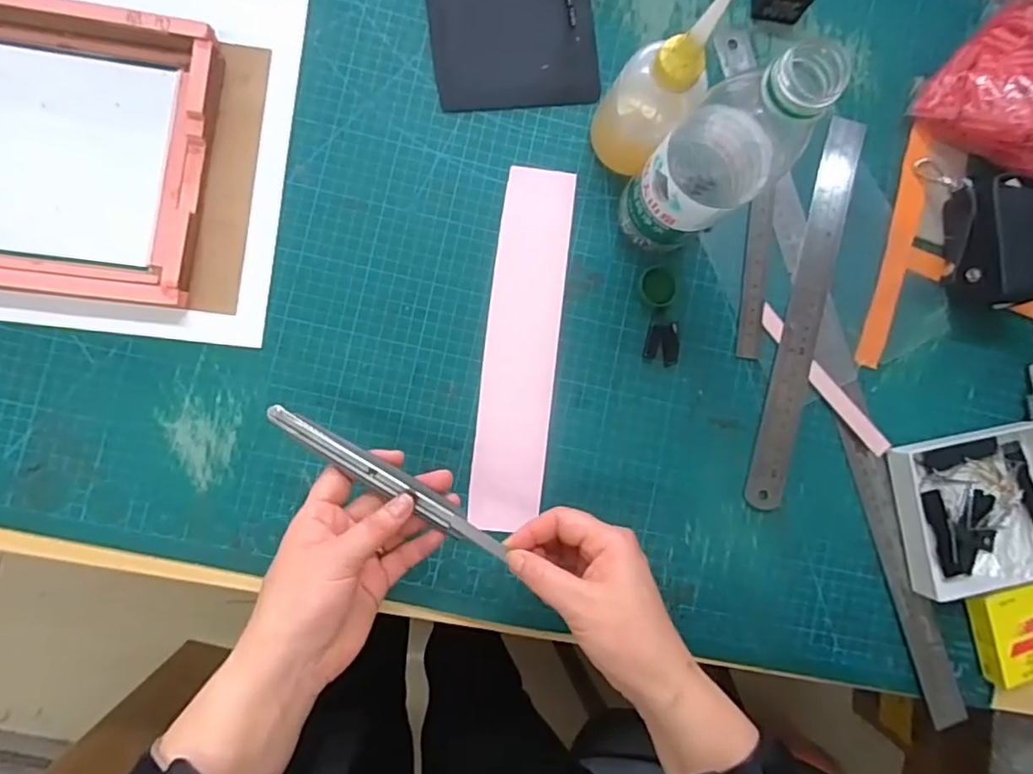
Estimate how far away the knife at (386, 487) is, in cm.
37.1
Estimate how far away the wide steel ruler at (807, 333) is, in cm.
48.2
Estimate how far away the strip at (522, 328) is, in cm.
45.5
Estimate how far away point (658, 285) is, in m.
0.462
